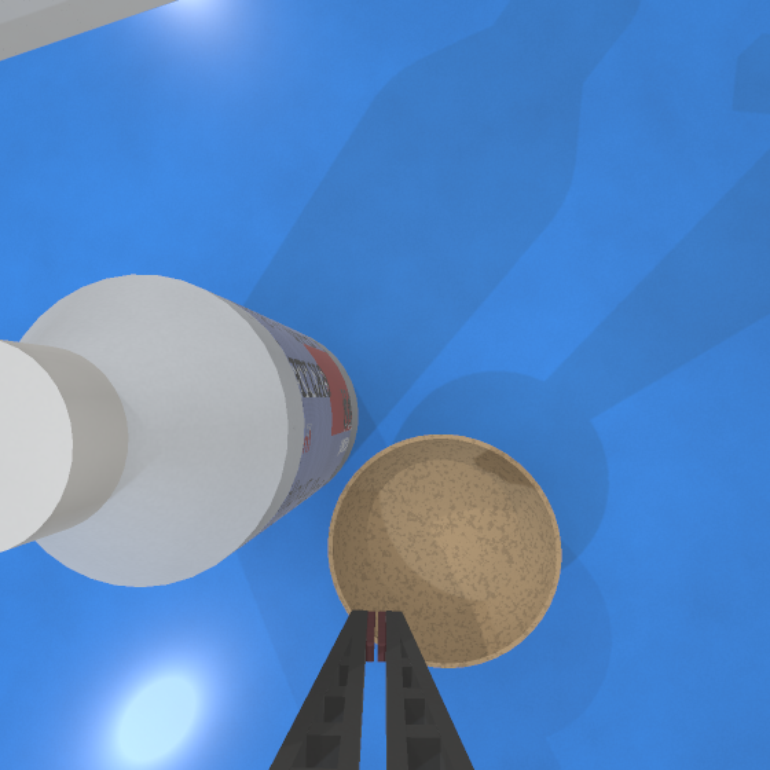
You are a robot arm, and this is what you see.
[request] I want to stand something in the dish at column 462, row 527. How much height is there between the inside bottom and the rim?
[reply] 1.9 cm.
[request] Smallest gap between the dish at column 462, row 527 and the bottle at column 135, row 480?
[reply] 0.6 cm.
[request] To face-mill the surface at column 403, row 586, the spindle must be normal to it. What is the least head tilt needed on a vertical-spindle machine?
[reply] 0°.
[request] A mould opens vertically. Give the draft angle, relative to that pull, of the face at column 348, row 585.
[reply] 20°.
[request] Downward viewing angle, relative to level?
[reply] 84°.
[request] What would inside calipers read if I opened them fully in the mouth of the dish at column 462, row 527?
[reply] 7.1 cm.
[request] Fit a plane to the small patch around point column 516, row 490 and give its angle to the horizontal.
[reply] 60°.
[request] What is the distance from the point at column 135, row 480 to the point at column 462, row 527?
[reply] 12.7 cm.
